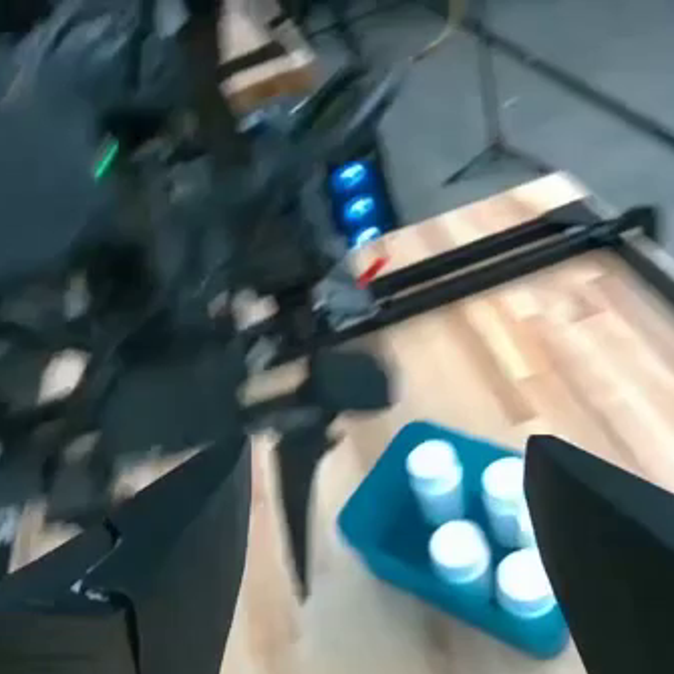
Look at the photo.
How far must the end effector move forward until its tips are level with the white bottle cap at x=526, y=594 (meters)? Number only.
0.248

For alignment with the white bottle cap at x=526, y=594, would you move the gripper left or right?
right

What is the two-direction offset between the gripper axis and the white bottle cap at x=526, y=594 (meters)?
0.109 right / 0.237 down

